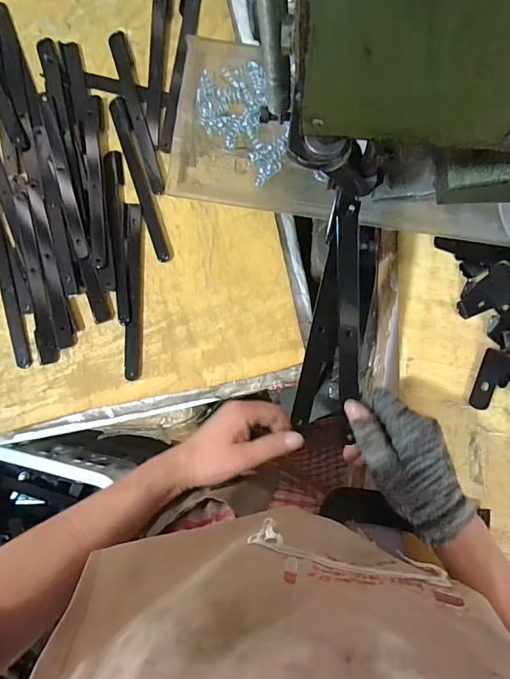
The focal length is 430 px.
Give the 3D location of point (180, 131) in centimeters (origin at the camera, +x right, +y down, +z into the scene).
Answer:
(-7.3, -20.2, 41.9)

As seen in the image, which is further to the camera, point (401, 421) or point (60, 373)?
point (60, 373)

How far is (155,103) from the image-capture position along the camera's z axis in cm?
55.1

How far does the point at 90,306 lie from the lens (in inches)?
21.18

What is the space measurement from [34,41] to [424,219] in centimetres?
55.5

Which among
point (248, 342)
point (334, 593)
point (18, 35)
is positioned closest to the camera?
point (334, 593)

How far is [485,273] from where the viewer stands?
1.441 feet

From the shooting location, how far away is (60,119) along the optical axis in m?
0.55

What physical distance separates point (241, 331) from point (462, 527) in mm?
300

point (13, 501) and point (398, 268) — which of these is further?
point (13, 501)

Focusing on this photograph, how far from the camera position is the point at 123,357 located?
1.751 ft

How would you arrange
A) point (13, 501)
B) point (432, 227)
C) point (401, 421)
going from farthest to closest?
point (13, 501), point (432, 227), point (401, 421)

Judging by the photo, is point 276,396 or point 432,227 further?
point 276,396

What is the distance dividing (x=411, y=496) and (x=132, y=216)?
1.452ft

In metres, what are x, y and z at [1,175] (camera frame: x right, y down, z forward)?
(-0.330, -0.213, 0.561)

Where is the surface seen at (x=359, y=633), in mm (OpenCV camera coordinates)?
(42, 119, 175)

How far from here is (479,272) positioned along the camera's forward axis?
17.30 inches

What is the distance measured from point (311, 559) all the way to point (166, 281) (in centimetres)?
38.3

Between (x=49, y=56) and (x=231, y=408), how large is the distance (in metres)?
0.52

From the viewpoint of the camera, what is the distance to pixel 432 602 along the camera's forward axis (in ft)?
0.69

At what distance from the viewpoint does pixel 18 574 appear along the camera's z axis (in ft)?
1.10

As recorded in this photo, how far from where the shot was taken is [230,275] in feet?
1.73

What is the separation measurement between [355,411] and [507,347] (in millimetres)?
183
